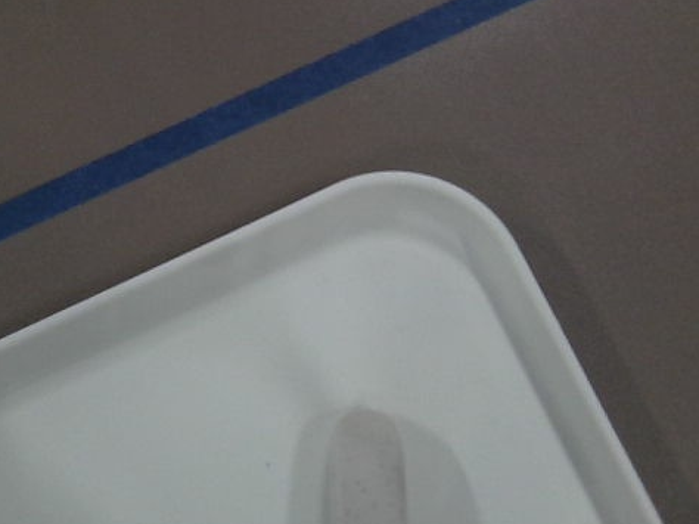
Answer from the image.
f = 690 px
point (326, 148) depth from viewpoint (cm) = 18.8
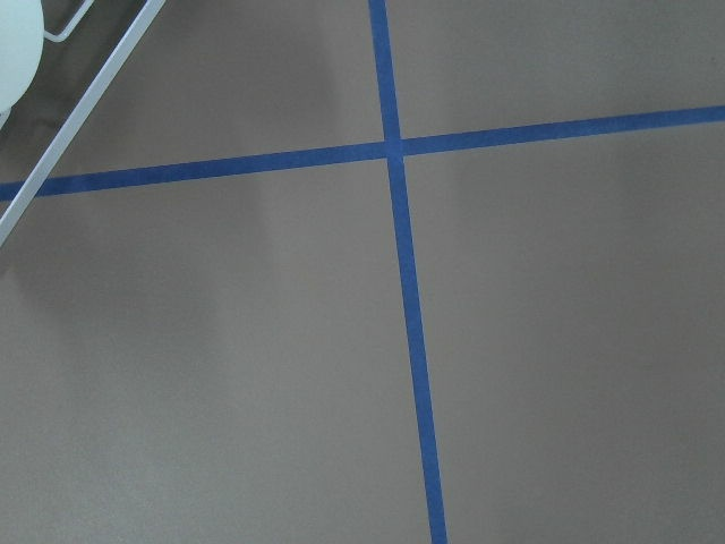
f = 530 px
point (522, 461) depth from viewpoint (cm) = 33.3
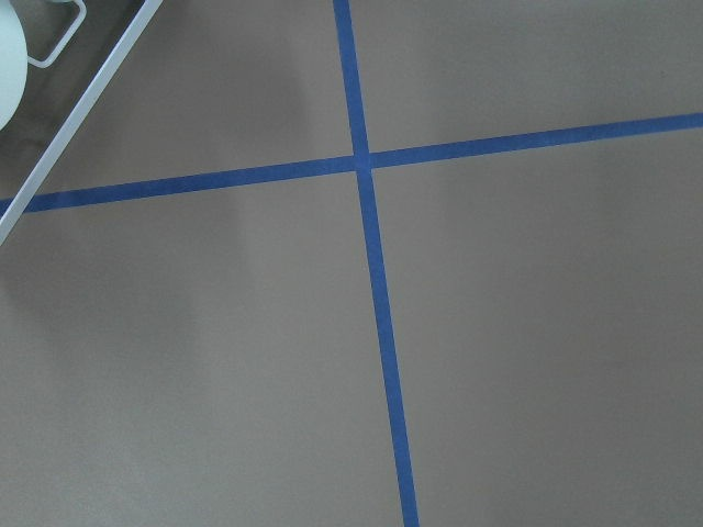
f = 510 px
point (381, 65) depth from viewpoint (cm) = 32.5
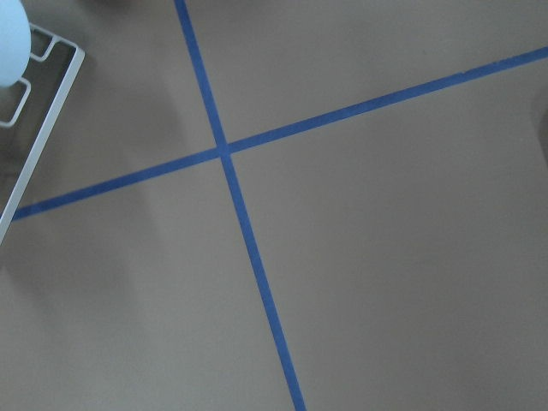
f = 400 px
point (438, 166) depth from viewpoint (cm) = 37.4
